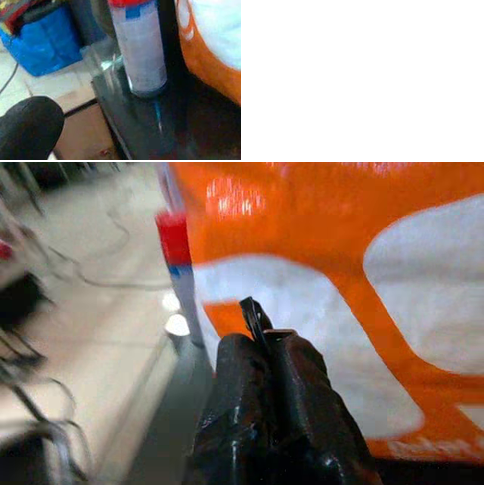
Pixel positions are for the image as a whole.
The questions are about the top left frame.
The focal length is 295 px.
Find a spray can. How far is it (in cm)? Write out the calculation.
Pixel: (135, 19)
Opposite edges: (113, 25), (158, 16)
Span in pixels = √((158 − 113)² + (25 − 16)²) = 46 px
Actual span ≈ 5.7 cm
Depth = focal length × actual span ÷ span in pixels = 295 × 5.7 ÷ 46 = 36.6 cm
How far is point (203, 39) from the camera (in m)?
0.314
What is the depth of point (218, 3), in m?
0.277
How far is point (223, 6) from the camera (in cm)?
27.6
